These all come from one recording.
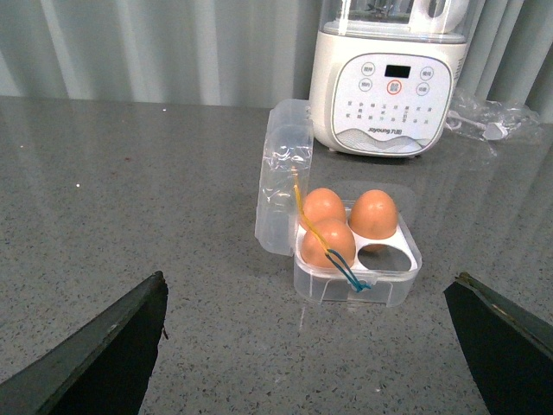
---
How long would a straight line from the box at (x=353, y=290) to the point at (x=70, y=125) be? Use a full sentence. The 3D distance between the box at (x=353, y=290) and the point at (x=70, y=125) comes to 588 millimetres.
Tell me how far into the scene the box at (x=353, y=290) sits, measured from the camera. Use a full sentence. Along the camera's viewing axis, the box at (x=353, y=290) is 268 millimetres out.
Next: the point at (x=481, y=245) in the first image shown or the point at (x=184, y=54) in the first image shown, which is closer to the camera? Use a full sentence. The point at (x=481, y=245) in the first image shown and the point at (x=184, y=54) in the first image shown differ in depth, and the closer of them is the point at (x=481, y=245) in the first image shown.
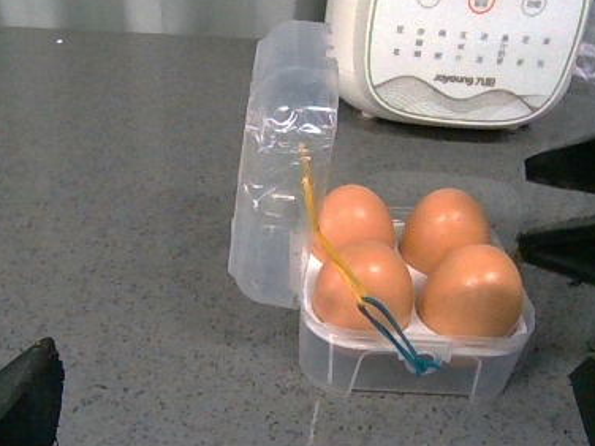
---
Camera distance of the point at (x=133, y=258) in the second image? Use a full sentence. The point at (x=133, y=258) in the second image sits 352 millimetres from the camera.
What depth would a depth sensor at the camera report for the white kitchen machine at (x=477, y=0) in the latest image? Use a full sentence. From the look of it, the white kitchen machine at (x=477, y=0) in the latest image is 459 millimetres from the camera.
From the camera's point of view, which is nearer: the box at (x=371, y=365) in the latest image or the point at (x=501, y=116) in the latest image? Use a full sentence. Measured from the camera, the closer of the box at (x=371, y=365) in the latest image and the point at (x=501, y=116) in the latest image is the box at (x=371, y=365) in the latest image.
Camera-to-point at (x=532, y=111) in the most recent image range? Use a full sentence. The distance between the camera and the point at (x=532, y=111) in the most recent image comes out to 502 millimetres.
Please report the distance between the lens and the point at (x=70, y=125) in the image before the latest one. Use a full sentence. The camera is separated from the point at (x=70, y=125) in the image before the latest one by 610 millimetres.
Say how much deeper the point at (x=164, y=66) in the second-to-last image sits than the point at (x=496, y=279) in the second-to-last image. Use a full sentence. The distance from the camera to the point at (x=164, y=66) in the second-to-last image exceeds that to the point at (x=496, y=279) in the second-to-last image by 396 millimetres.
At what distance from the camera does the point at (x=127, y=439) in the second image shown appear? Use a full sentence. The point at (x=127, y=439) in the second image shown is at a depth of 245 millimetres.
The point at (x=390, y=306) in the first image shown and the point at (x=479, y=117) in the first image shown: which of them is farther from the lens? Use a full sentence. Checking the point at (x=390, y=306) in the first image shown against the point at (x=479, y=117) in the first image shown, the farther from the camera turns out to be the point at (x=479, y=117) in the first image shown.
